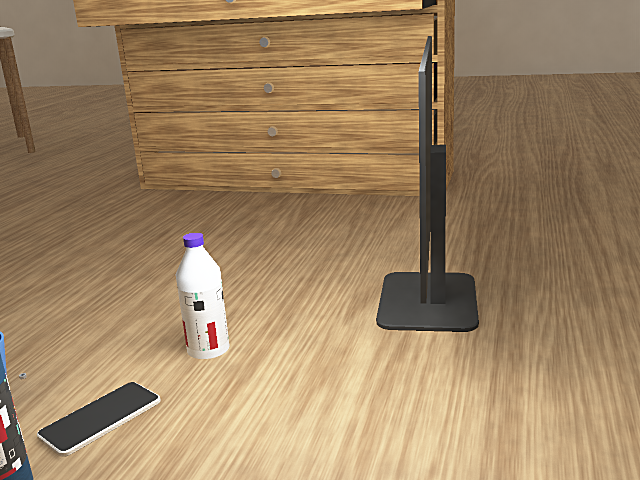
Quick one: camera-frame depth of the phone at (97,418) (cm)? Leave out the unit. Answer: 91.8
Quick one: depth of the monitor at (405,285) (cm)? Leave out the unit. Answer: 125.1
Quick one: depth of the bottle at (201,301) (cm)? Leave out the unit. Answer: 102.9
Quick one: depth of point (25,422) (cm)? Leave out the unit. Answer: 93.3
